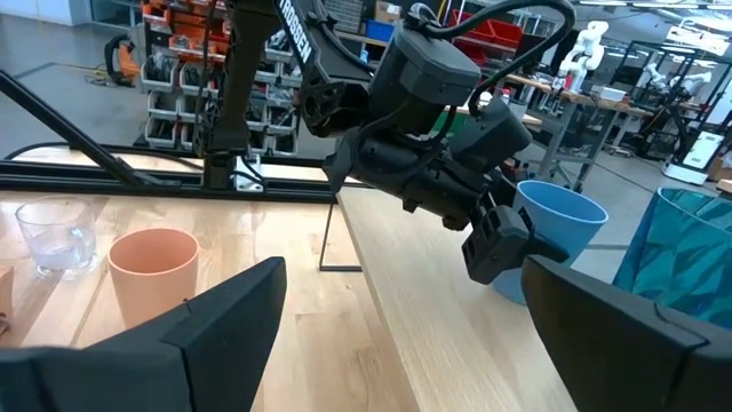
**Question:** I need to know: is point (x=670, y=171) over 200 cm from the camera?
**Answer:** Yes.

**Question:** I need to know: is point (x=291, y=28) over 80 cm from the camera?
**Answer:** No.

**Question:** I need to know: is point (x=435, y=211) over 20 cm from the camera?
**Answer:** Yes.

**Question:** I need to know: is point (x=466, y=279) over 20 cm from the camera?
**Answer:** Yes.

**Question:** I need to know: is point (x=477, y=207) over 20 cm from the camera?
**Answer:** Yes.

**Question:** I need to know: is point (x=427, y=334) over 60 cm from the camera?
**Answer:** No.

